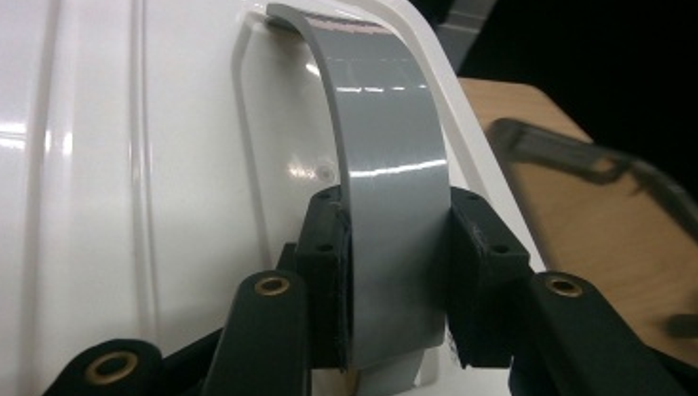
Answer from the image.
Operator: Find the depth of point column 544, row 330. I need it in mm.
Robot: Approximately 60 mm.
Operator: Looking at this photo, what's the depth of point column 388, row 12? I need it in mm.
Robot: Approximately 197 mm.
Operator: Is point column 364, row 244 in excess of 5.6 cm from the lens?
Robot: Yep.
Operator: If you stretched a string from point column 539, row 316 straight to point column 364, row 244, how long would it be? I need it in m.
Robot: Approximately 0.032 m.
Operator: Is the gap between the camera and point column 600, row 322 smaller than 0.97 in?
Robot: Nope.
